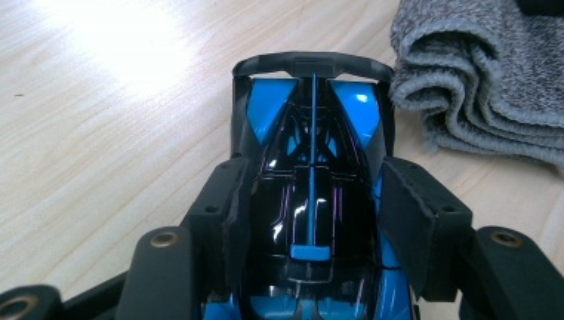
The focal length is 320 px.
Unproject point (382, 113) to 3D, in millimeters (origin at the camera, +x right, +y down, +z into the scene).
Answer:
(37, -17, 117)

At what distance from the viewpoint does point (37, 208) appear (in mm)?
139

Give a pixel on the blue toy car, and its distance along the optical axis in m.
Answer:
(311,230), 0.086 m

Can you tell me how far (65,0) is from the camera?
22.4 cm

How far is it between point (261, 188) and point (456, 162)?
10.6cm

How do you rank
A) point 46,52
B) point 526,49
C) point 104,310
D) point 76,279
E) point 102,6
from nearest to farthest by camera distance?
1. point 104,310
2. point 76,279
3. point 526,49
4. point 46,52
5. point 102,6

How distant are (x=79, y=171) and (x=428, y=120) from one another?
16.5cm

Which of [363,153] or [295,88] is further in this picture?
[295,88]

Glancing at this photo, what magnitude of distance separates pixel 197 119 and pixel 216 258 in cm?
10.7

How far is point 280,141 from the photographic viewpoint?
0.336ft

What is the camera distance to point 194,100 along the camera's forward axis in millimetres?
172

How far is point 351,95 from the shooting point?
0.402ft

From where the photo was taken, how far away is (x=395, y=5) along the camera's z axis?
0.718ft

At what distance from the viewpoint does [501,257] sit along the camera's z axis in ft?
0.19

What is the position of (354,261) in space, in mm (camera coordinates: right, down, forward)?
(19, 27, 84)

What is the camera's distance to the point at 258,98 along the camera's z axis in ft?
0.40

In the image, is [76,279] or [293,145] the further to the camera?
[76,279]

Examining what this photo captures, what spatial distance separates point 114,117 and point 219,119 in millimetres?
54
